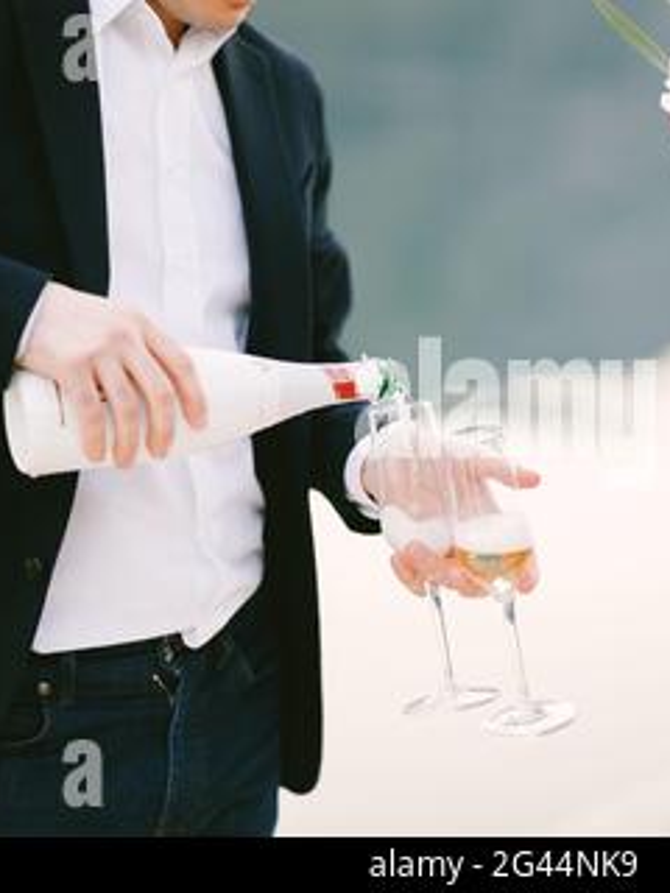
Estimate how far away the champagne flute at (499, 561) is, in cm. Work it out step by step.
Endpoints: (460, 428), (534, 736)
Real span: about 21.9 cm
Span in pixels = sqrt((534 - 460)^2 + (736 - 428)^2) = 317 px
Focal length: about 3440 px
Depth = focal length * real span / span in pixels = 3440 * 21.9 / 317 = 237.7 cm
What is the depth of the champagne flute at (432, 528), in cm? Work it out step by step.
Endpoints: (408, 396), (452, 712)
Real span: about 22.6 cm
Span in pixels = sqrt((452 - 408)^2 + (712 - 396)^2) = 319 px
Depth = focal length * real span / span in pixels = 3440 * 22.6 / 319 = 243.7 cm
